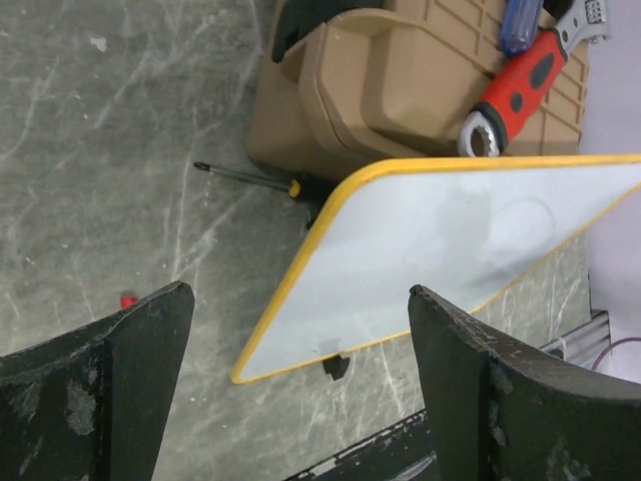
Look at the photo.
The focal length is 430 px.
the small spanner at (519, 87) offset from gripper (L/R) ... right: 13.1 centimeters
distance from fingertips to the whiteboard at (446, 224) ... 16.8 centimeters
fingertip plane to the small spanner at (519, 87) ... 16.4 centimeters
